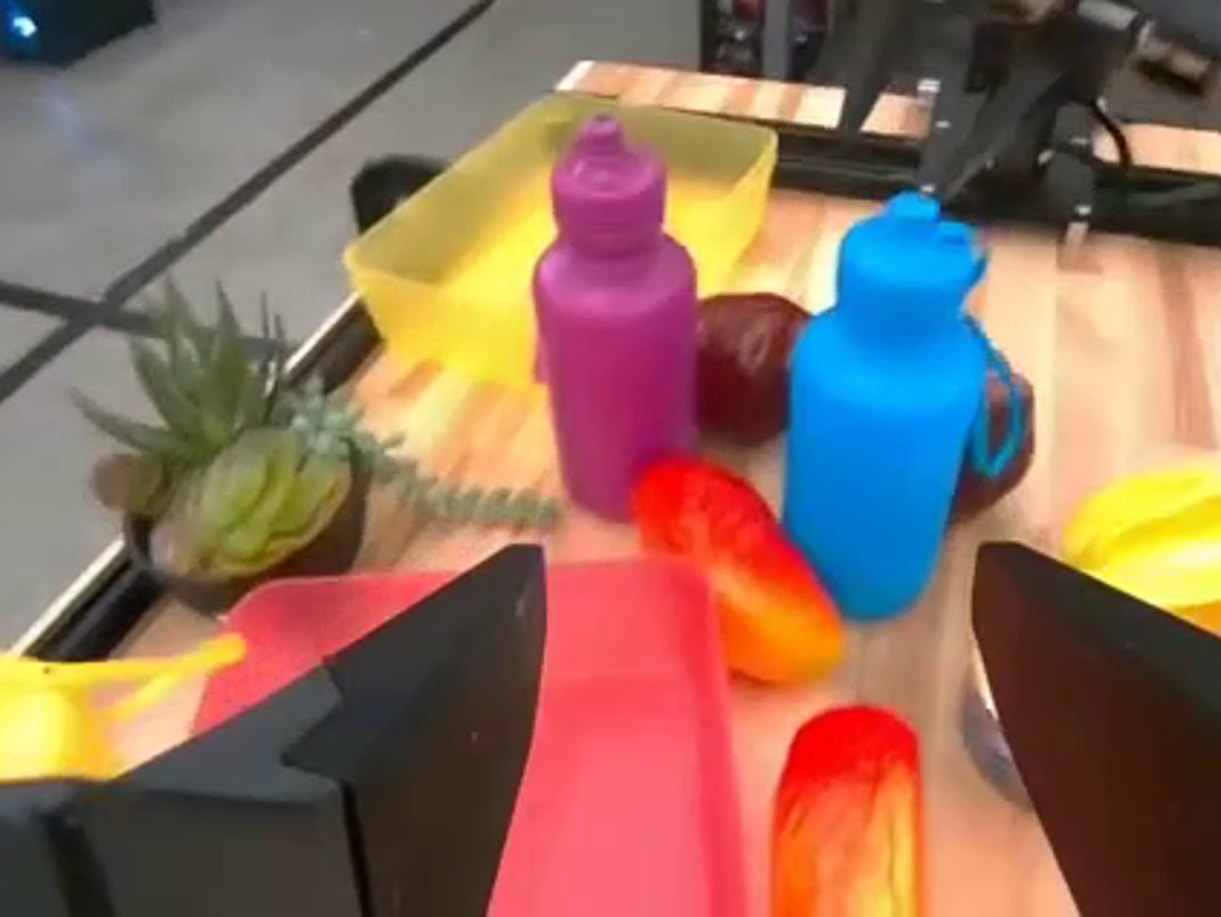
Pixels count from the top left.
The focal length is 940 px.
Prompt: Would panning the wrist camera slightly right bring the blue bottle at 895,357 nearer the image centre?
Response: yes

Prompt: If the camera panned left, would the blue bottle at 895,357's distance from the centre of the view grow?
Response: yes

